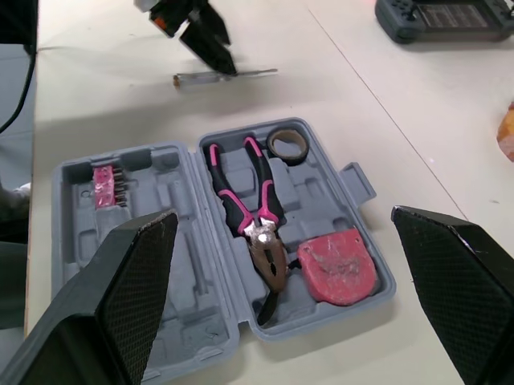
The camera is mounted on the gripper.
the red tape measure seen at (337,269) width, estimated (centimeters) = 5.7
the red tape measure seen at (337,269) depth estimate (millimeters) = 247
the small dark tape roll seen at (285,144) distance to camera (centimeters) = 32.9
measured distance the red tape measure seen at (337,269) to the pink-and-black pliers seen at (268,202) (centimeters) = 8.1
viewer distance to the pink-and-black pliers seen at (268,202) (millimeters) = 279
